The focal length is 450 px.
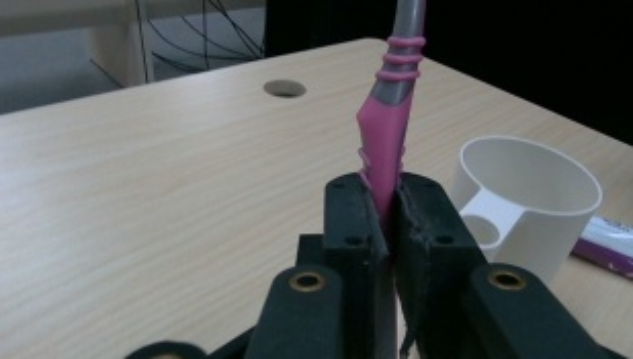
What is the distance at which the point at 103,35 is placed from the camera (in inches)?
70.76

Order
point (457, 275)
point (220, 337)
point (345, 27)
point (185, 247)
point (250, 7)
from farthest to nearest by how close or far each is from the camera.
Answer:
point (250, 7), point (345, 27), point (185, 247), point (220, 337), point (457, 275)

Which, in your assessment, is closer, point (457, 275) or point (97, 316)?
point (457, 275)

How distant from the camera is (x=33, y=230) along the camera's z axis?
30.3 cm

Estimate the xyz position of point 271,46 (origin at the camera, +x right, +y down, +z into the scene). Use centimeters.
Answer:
(-15.5, -46.3, 155.8)

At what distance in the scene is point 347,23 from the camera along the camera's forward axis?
141.3 cm

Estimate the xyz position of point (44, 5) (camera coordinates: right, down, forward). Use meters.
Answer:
(-0.803, -0.515, 1.356)

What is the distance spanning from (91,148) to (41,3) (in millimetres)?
1247

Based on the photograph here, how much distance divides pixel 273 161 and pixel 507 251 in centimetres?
22.8

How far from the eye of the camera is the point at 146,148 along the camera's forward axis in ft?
1.292

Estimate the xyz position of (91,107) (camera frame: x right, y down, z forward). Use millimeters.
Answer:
(-217, -69, 442)

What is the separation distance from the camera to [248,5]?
1778 mm

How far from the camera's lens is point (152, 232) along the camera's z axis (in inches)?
12.24

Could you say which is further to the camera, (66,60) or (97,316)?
(66,60)

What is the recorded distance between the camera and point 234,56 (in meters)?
2.041

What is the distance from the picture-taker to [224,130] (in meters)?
0.432

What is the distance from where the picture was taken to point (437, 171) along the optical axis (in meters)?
0.406

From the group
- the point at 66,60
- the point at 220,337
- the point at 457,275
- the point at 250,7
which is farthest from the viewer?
the point at 66,60

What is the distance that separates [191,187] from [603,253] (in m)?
0.313

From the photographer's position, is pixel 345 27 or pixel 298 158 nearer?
pixel 298 158

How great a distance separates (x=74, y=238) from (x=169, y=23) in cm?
179.0

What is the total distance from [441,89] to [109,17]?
1.313 meters

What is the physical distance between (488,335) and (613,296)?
30.7 centimetres
